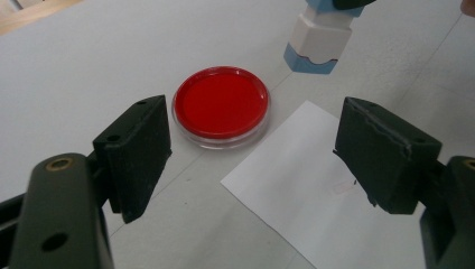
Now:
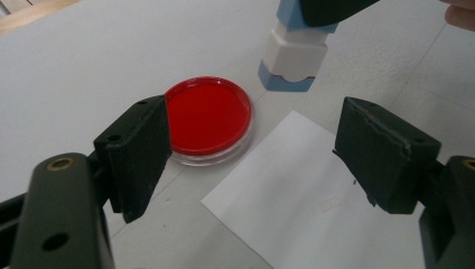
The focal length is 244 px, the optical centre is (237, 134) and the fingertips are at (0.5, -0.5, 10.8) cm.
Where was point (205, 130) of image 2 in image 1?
[224, 116]
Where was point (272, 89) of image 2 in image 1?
[298, 70]
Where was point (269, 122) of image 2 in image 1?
[284, 111]
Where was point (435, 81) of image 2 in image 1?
[445, 75]
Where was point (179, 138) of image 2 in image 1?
[199, 122]
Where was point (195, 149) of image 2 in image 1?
[215, 133]
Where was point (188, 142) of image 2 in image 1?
[208, 126]
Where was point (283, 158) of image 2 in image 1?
[298, 144]
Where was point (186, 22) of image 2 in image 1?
[202, 16]
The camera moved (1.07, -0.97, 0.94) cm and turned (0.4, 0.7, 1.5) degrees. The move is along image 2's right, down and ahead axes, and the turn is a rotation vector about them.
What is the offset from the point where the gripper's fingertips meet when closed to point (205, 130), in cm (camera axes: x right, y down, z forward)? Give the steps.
Match in image 1: (224, 116)
Lens distortion: small
Corrected for the turn = (224, 116) rotated by (-0.4, -0.7, -1.5) degrees = (221, 118)
Parallax in x = 221 - 205 = 16 px
Pixels from centre = 221 - 237 = -16 px
Depth = (focal length * move right - pixels from centre * move ahead) / parallax = (244 * 1.07 - (-16) * 0.94) / 16 = (261.08 - (-15.04)) / 16 = 276.12 / 16 = 17.3 cm
Right of the camera = (x - centre x) * depth / focal length = (205 - 237) * 17.3 / 244 = -2.3 cm
Down from the camera = (y - centre y) * depth / focal length = (130 - 134) * 17.3 / 244 = -0.3 cm
From the fingertips = (right, down, depth) - fingertips = (-2.3, -0.3, 17.3) - (0.5, -0.5, 10.8) = (-2.8, 0.2, 6.5) cm
Would closing now pinch that exact spot? no
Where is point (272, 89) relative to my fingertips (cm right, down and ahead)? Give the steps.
Match in image 1: (298, 70)
Lens distortion: small
Corrected for the turn = (298, 70) rotated by (-0.4, -0.7, -1.5) degrees = (293, 70)
Parallax in x = 293 - 272 = 21 px
Pixels from centre = 293 - 237 = 56 px
Depth = (focal length * move right - pixels from centre * move ahead) / parallax = (244 * 1.07 - 56 * 0.94) / 21 = (261.08 - 52.64) / 21 = 208.44 / 21 = 9.9 cm
Right of the camera = (x - centre x) * depth / focal length = (272 - 237) * 9.9 / 244 = 1.4 cm
Down from the camera = (y - centre y) * depth / focal length = (89 - 134) * 9.9 / 244 = -1.8 cm
From the fingertips = (right, down, depth) - fingertips = (1.4, -1.8, 9.9) - (0.5, -0.5, 10.8) = (0.9, -1.3, -0.9) cm
Would closing now pinch that exact spot? maybe
